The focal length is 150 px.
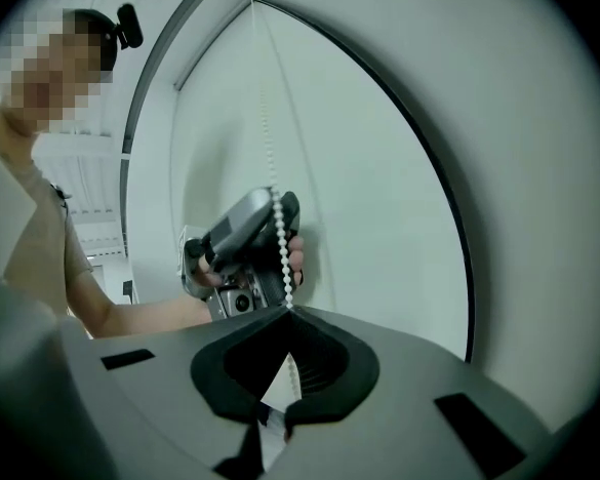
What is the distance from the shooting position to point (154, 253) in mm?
446

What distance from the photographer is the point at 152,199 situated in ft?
1.543

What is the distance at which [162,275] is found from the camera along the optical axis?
45.6 centimetres

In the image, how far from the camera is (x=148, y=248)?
1.410ft

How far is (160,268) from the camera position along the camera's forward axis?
455 mm

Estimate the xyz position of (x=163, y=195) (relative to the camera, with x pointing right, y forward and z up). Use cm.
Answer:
(-58.9, 51.5, 18.7)

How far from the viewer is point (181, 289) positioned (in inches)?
19.72

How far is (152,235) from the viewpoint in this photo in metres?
0.452

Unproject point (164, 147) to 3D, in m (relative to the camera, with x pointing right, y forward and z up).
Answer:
(-0.671, 0.533, 0.457)

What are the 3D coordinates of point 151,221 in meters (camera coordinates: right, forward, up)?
(-0.583, 0.457, 0.067)

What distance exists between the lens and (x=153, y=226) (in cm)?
46.1

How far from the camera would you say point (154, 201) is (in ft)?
1.565
